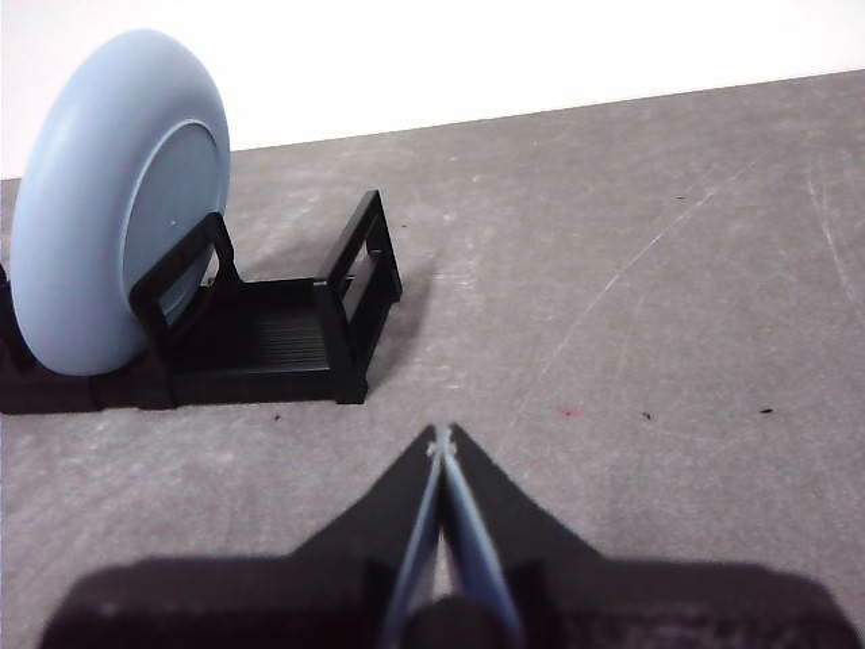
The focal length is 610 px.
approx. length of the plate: 172 mm.
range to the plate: 285 mm.
